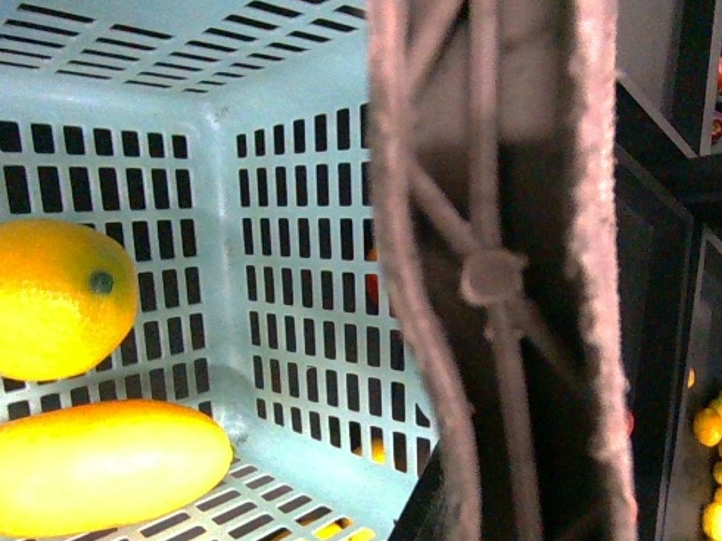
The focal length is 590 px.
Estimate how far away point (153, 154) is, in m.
0.301
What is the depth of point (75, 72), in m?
0.250
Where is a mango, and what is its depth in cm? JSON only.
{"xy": [84, 466], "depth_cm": 24.4}
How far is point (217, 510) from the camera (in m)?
0.300
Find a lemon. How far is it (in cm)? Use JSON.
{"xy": [40, 297], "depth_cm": 21.5}
